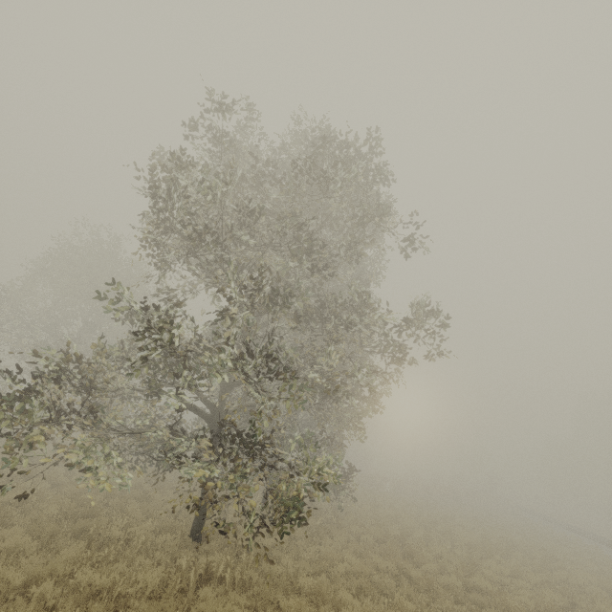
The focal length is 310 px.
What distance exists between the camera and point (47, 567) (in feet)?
20.1

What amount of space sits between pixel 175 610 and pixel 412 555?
1096 centimetres

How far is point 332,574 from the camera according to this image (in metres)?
9.33

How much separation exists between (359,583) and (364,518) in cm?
991

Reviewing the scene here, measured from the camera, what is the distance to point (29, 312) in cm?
2519

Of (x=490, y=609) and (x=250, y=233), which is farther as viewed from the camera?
(x=490, y=609)

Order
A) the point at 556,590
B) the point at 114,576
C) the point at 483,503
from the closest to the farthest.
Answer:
the point at 114,576 → the point at 556,590 → the point at 483,503

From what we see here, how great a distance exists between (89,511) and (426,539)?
15.4m

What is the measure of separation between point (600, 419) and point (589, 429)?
4328mm

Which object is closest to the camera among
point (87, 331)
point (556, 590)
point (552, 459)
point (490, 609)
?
point (490, 609)

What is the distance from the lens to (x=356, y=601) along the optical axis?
7484mm

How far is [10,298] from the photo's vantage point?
73.0 ft

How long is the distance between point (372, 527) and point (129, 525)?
1096 cm

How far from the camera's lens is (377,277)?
1580cm

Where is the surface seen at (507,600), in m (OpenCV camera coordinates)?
(6.11, 8.93, 9.29)

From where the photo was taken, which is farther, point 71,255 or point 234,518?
point 71,255

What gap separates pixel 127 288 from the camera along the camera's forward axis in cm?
653

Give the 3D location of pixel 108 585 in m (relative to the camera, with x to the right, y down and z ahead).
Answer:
(-3.90, 5.52, 6.04)

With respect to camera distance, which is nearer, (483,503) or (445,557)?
(445,557)

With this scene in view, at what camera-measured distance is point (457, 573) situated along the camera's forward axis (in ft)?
37.3

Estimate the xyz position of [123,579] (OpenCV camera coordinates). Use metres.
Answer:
(-3.77, 5.66, 6.34)

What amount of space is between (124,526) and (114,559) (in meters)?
2.25
